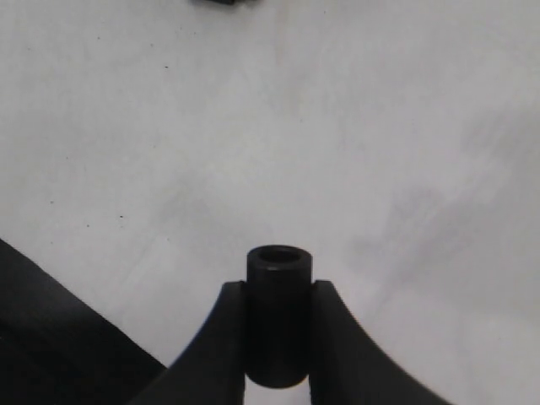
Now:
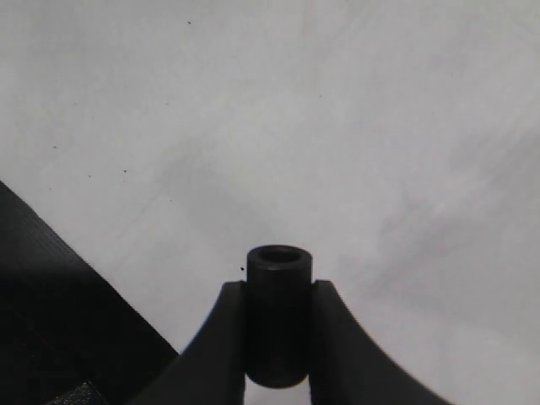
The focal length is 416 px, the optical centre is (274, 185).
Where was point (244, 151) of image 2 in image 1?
[233, 183]
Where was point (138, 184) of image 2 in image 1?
[135, 227]
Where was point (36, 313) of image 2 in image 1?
[51, 365]
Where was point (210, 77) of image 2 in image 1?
[192, 116]
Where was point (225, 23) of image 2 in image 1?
[200, 63]
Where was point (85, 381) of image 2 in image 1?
out of view
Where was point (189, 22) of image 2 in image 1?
[166, 66]
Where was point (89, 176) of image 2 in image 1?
[88, 225]
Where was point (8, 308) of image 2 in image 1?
[24, 363]
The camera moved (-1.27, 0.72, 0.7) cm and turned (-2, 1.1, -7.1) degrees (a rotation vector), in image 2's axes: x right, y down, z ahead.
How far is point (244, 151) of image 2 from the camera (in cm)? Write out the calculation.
Same point in image 1: (233, 183)
Lens distortion: small
With the camera's turn undone = (233, 183) rotated by (2, -1.1, 7.1) degrees = (226, 163)
Shift in x = 226 - 244 = -18 px
Pixels from centre = 226 - 274 = -48 px
Depth = (focal length × move right - pixels from centre × move ahead) / shift = (416 × (-1.27) - (-48) × 0.7) / (-18) = (-528.32 - (-33.6)) / (-18) = -494.72 / (-18) = 27.5 cm
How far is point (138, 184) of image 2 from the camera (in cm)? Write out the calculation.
Same point in image 1: (135, 227)
Lens distortion: small
With the camera's turn undone = (135, 227) rotated by (2, -1.1, 7.1) degrees = (123, 195)
Shift in x = 123 - 138 = -15 px
Pixels from centre = 123 - 274 = -151 px
Depth = (focal length × move right - pixels from centre × move ahead) / shift = (416 × (-1.27) - (-151) × 0.7) / (-15) = (-528.32 - (-105.7)) / (-15) = -422.62 / (-15) = 28.2 cm
